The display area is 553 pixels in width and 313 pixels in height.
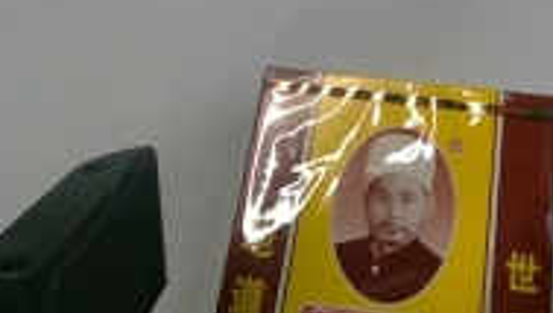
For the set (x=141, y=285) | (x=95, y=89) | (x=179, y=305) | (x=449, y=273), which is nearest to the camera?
(x=141, y=285)

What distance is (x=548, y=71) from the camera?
0.144 meters

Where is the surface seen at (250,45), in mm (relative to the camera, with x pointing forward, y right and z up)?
(158, -6, 27)

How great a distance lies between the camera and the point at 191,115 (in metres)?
0.154

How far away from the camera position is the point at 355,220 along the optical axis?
0.379 ft

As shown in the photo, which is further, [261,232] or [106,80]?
[106,80]

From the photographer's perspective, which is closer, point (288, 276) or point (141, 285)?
point (141, 285)

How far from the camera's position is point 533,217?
0.111m

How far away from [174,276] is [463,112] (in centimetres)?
7.1

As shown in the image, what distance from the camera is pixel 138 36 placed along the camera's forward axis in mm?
163

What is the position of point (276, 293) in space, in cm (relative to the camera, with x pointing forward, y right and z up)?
(11.3, 0.0, -2.4)

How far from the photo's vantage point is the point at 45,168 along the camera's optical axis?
0.507ft

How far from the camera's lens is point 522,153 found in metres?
0.115

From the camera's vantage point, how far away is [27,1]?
17.2 cm

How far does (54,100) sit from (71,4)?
27mm

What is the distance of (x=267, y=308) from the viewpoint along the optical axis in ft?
0.369

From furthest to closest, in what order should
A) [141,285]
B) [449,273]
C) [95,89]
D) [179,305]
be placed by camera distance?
[95,89]
[179,305]
[449,273]
[141,285]

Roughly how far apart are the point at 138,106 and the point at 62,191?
73 millimetres

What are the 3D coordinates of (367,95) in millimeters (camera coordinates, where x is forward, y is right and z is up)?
(123, 18, 12)

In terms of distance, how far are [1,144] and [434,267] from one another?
107 millimetres

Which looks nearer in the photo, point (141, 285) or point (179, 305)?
point (141, 285)

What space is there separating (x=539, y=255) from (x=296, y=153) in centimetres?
4.8
